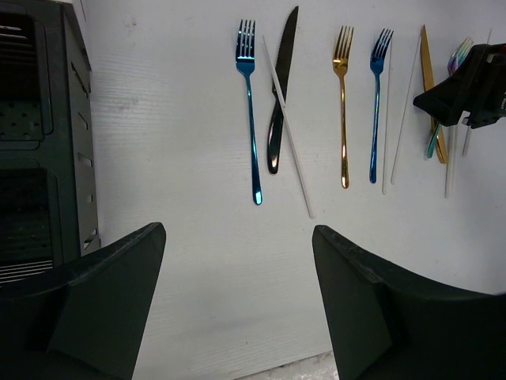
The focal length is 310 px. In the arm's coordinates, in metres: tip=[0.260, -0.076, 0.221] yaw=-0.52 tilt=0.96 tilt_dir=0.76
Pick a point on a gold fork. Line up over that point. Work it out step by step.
Gold fork: at (341, 55)
Where the gripper would land: (173, 213)
Gap right in the image ≈ 0.217 m
Gap up in the image ≈ 0.211 m
Image right, in the arm's axes = (cos(yaw), sin(yaw)) = (cos(-0.52), sin(-0.52)) = (0.868, -0.497)
Image up, in the arm's axes = (-sin(yaw), cos(yaw)) = (0.497, 0.868)
Move = gap right × image right + gap up × image up = 0.217 × (0.868, -0.497) + 0.211 × (0.497, 0.868) = (0.293, 0.075) m
Target = tip + move = (0.260, -0.076) + (0.293, 0.075) = (0.553, -0.001) m
Distance to move = √(0.293² + 0.075²) = 0.302 m
Lined up before moving (within 0.02 m)? 0.302 ≥ 0.02, so no
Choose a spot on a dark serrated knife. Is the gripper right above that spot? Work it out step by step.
Dark serrated knife: at (283, 63)
Where the gripper would land: (173, 213)
Gap right in the image ≈ 0.131 m
Gap up in the image ≈ 0.184 m
Image right, in the arm's axes = (cos(yaw), sin(yaw)) = (cos(-0.52), sin(-0.52)) = (0.868, -0.497)
Image up, in the arm's axes = (-sin(yaw), cos(yaw)) = (0.497, 0.868)
Move = gap right × image right + gap up × image up = 0.131 × (0.868, -0.497) + 0.184 × (0.497, 0.868) = (0.205, 0.095) m
Target = tip + move = (0.260, -0.076) + (0.205, 0.095) = (0.465, 0.019) m
Distance to move = √(0.205² + 0.095²) = 0.226 m
Lined up (within 0.02 m)? 0.226 ≥ 0.02, so no
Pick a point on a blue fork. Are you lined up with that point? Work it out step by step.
Blue fork: at (245, 51)
Where the gripper would land: (173, 213)
Gap right in the image ≈ 0.079 m
Gap up in the image ≈ 0.189 m
Image right, in the arm's axes = (cos(yaw), sin(yaw)) = (cos(-0.52), sin(-0.52)) = (0.868, -0.497)
Image up, in the arm's axes = (-sin(yaw), cos(yaw)) = (0.497, 0.868)
Move = gap right × image right + gap up × image up = 0.079 × (0.868, -0.497) + 0.189 × (0.497, 0.868) = (0.163, 0.125) m
Target = tip + move = (0.260, -0.076) + (0.163, 0.125) = (0.423, 0.049) m
Distance to move = √(0.163² + 0.125²) = 0.205 m
Lined up (within 0.02 m)? 0.205 ≥ 0.02, so no
